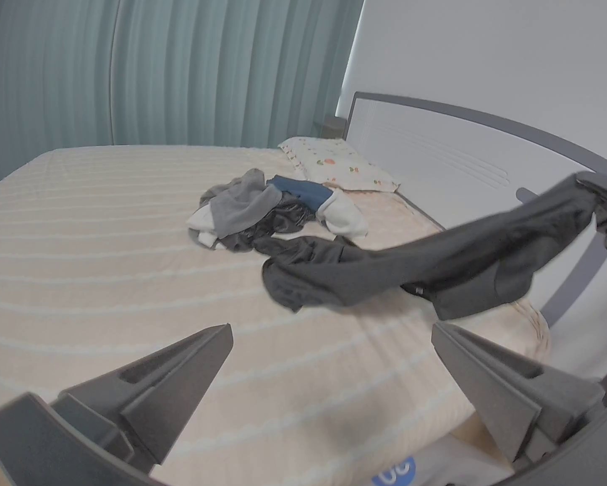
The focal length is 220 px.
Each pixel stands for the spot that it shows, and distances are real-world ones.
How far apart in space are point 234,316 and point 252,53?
5.291 feet

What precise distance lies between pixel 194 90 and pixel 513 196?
180.1cm

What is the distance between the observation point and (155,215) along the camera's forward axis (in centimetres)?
55.3

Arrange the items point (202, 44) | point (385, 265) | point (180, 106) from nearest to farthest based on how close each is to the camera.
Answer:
point (385, 265), point (202, 44), point (180, 106)

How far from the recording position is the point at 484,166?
0.513 meters

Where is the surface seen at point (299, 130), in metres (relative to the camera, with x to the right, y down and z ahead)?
(-0.048, -0.905, 1.634)

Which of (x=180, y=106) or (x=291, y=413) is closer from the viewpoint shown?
(x=291, y=413)

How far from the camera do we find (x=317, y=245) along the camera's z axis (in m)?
0.475

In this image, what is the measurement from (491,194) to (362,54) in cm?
128.8

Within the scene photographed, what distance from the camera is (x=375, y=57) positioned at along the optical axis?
99.0 cm

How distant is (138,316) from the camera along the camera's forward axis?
320 millimetres

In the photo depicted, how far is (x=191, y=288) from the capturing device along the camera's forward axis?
15.45 inches

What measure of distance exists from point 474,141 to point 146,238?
3.241 ft

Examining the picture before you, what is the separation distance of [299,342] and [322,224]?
1.251ft

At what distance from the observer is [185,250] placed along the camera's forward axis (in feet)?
1.541

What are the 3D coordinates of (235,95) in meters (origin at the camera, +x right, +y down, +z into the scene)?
(-0.500, -1.008, 1.299)

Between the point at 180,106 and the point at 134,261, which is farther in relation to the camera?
the point at 180,106

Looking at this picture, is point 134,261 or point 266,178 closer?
point 134,261

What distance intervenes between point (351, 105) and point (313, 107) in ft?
1.168

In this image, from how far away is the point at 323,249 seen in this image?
459 mm

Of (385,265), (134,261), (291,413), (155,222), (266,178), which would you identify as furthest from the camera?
(266,178)

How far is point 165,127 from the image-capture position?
1.302 meters

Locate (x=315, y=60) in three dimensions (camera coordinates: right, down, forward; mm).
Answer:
(50, -1336, 1280)
